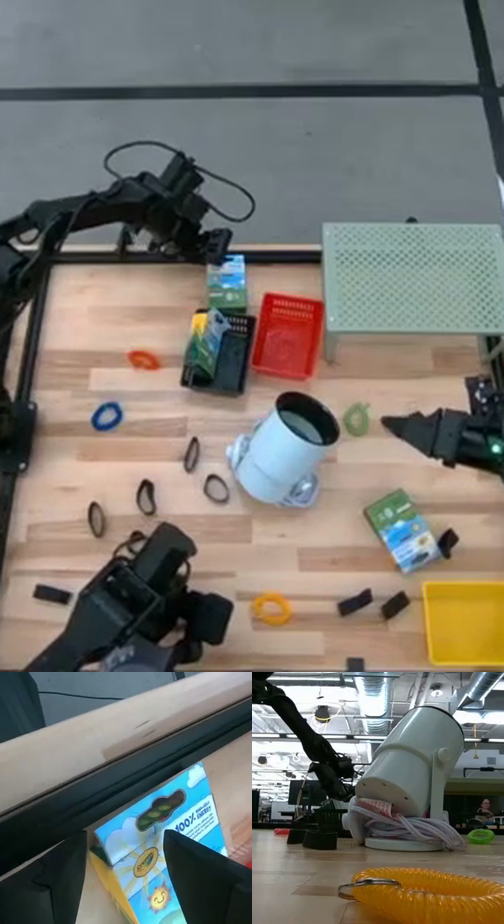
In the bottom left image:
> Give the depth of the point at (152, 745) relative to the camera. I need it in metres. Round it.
0.13 metres
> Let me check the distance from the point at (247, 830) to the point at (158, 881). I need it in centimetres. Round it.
12 centimetres
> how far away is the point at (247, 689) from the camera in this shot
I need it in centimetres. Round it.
17 centimetres
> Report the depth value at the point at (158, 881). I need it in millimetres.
121 millimetres
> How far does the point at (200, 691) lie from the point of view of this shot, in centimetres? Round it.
15 centimetres
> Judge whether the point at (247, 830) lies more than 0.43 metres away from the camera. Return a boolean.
false
